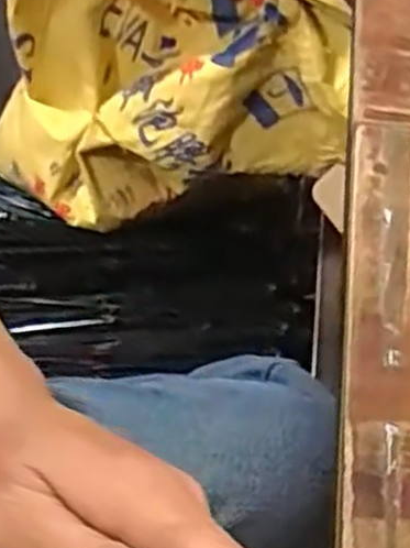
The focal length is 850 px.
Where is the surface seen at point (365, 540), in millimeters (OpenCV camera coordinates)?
(67, 111, 344)

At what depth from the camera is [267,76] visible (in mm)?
921

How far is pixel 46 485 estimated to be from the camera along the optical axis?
0.237m

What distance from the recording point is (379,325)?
0.391 metres

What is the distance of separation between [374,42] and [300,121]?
0.489 m

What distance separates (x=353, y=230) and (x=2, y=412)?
0.696ft

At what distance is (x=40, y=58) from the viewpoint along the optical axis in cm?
110.1

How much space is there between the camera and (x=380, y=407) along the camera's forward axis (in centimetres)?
37.2

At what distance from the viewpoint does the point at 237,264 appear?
46.33 inches

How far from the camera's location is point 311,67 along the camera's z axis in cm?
89.2

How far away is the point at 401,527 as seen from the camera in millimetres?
345

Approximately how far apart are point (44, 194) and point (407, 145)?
2.631 ft

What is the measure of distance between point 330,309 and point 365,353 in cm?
67.6

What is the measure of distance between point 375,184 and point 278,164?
0.575 meters

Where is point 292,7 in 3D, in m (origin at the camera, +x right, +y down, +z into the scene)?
(0.090, -0.268, 0.870)

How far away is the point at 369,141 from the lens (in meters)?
0.441

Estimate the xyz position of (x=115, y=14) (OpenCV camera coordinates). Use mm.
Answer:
(-102, -304, 1033)
